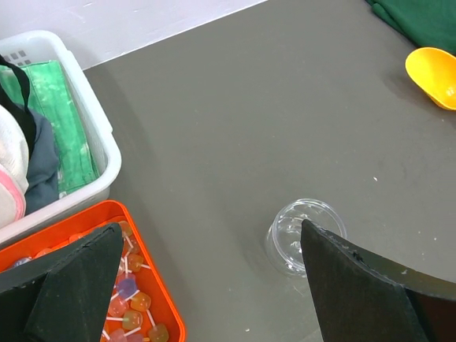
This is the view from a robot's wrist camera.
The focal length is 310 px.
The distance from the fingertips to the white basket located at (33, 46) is forty-one centimetres.
